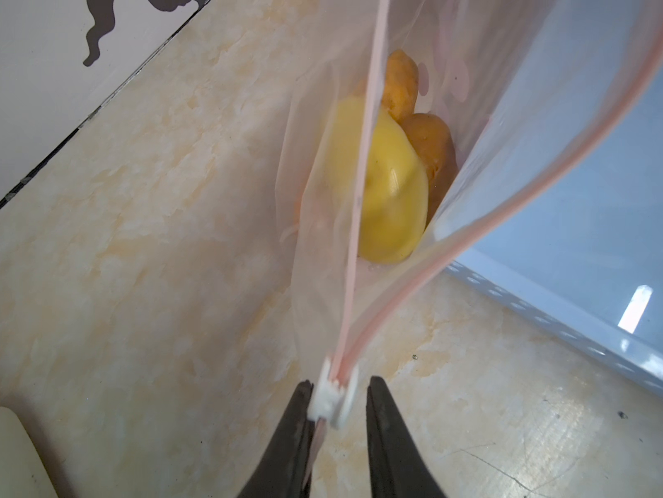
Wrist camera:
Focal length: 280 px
Measured point to point, the surface at <152, 281> and the surface at <375, 351> are 22.0 centimeters apart.
Of the two, the surface at <277, 250> and the small white zip slider at <332, 399>, the one nearest the camera is the small white zip slider at <332, 399>.
Of the pair the surface at <152, 281> and the surface at <375, 351>, the one farther out is the surface at <152, 281>.
The small white zip slider at <332, 399> and the surface at <437, 359> are 14.3 centimeters apart.
